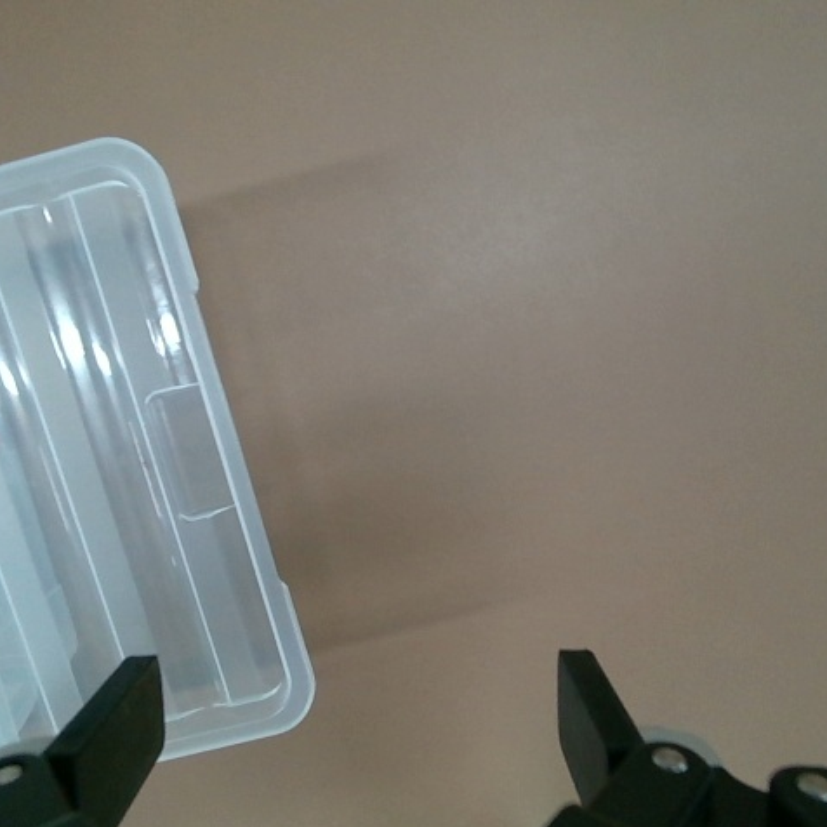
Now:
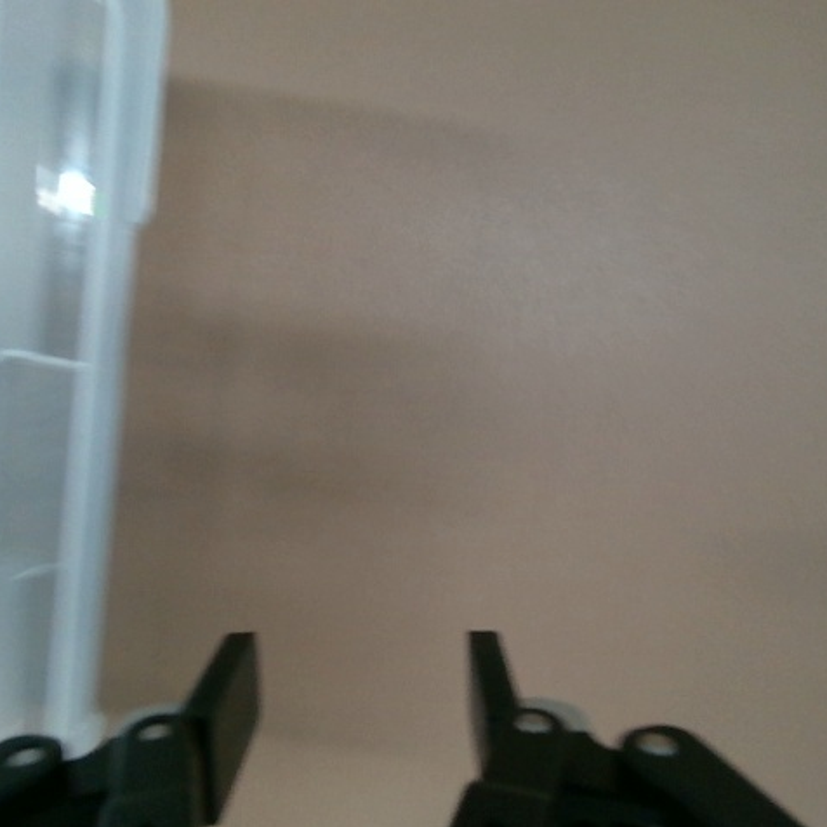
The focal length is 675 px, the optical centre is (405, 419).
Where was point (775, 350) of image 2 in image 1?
[630, 207]
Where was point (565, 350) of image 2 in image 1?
[489, 270]
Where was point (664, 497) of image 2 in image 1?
[603, 339]
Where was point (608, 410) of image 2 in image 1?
[537, 298]
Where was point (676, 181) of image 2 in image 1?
[511, 128]
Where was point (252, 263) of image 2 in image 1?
[261, 306]
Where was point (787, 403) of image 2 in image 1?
[656, 239]
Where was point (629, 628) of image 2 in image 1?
[623, 440]
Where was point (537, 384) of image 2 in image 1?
[482, 302]
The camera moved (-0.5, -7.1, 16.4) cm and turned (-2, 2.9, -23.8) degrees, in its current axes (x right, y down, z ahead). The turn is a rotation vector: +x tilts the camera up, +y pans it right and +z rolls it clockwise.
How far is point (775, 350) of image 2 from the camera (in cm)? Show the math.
Same point in image 1: (630, 207)
Lens distortion: small
With the camera's turn undone = (630, 207) rotated by (2, -2.9, 23.8) degrees = (665, 287)
Parallax in x = 665 - 775 = -110 px
Pixels from centre = 665 - 405 = 260 px
Depth = (focal length * move right - pixels from centre * move ahead) / parallax = (675 * (-0.5) - 260 * 16.4) / (-110) = (-337.5 - 4264) / (-110) = -4601.5 / (-110) = 41.8 cm
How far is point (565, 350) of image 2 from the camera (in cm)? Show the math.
Same point in image 1: (489, 270)
Lens distortion: small
With the camera's turn undone = (489, 270) rotated by (2, -2.9, 23.8) degrees = (514, 287)
Parallax in y = 287 - 350 = -63 px
Pixels from centre = 287 - 419 = -132 px
Depth = (focal length * move down - pixels from centre * move ahead) / parallax = (675 * (-7.1) - (-132) * 16.4) / (-63) = (-4792.5 - (-2164.8)) / (-63) = -2627.7 / (-63) = 41.7 cm
